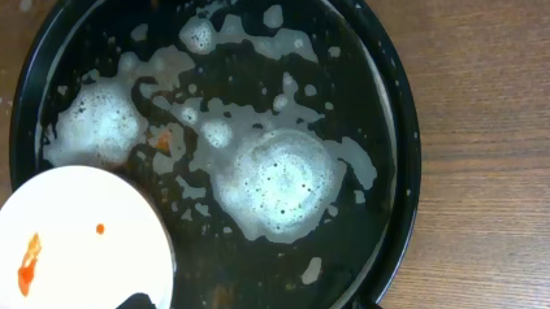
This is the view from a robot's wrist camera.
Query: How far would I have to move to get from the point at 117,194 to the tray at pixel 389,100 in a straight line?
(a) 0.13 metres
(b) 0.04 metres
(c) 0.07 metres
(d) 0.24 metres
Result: d
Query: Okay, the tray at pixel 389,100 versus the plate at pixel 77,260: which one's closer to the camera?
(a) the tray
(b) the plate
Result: a
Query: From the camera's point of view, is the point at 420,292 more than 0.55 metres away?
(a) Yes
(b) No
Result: b
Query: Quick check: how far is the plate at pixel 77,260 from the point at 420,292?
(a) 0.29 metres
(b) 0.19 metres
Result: a
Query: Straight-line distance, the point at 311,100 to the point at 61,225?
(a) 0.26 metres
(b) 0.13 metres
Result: a
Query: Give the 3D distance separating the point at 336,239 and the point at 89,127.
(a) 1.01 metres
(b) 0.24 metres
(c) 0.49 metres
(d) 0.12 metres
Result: b
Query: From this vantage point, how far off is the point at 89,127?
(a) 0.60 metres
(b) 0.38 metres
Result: b
